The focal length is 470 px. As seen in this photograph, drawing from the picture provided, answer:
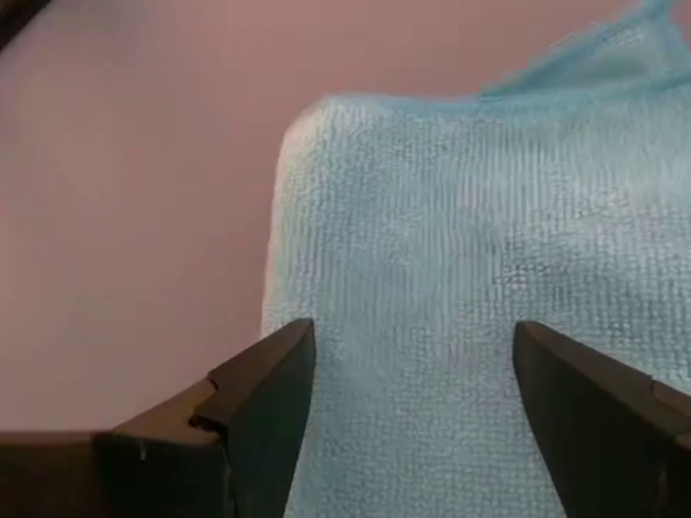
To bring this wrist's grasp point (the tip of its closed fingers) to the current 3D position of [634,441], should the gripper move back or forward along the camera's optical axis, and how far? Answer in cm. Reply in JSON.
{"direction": "back", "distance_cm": 4.6}

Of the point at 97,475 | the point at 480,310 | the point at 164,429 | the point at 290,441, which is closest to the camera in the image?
the point at 97,475

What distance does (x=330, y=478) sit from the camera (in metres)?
0.115

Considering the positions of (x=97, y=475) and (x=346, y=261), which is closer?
(x=97, y=475)

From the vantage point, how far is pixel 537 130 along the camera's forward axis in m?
0.132

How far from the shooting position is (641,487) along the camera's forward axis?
61mm

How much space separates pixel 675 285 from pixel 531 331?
0.138 feet

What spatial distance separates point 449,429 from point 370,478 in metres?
0.023

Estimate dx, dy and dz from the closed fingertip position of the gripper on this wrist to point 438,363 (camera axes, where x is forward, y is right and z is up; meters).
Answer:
(0.008, 0.008, -0.007)

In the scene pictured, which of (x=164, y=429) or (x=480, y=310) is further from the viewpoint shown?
(x=480, y=310)

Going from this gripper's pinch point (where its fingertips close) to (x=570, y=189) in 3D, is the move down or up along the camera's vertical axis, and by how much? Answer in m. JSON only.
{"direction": "up", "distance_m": 0.038}

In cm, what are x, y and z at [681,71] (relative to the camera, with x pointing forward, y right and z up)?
(12.7, 9.5, 5.3)

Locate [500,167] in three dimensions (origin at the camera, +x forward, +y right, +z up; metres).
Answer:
(0.130, 0.044, 0.026)

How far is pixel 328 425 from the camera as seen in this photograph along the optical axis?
118mm

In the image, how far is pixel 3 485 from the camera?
3.6 centimetres

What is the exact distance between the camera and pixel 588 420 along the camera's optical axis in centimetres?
7.4

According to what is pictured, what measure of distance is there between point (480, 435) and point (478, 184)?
6.6cm

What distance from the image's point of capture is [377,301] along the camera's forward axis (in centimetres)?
12.4

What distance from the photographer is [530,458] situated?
0.106m

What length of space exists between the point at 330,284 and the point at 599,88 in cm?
9.7

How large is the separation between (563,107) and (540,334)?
0.075 meters

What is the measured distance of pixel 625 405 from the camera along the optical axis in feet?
0.213

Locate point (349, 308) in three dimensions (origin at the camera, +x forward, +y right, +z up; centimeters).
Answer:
(12.4, 0.1, -1.3)

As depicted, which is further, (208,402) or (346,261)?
(346,261)

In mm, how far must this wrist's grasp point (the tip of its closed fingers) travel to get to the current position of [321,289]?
30

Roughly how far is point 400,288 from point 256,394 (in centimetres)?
6.3

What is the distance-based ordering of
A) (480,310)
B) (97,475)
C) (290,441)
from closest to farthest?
(97,475), (290,441), (480,310)
